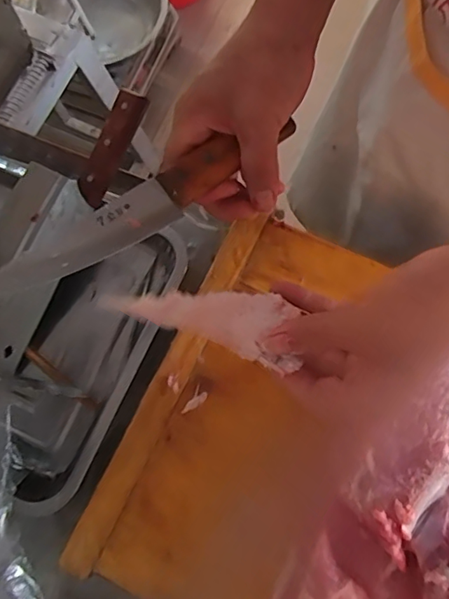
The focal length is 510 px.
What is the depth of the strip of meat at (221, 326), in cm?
35.2
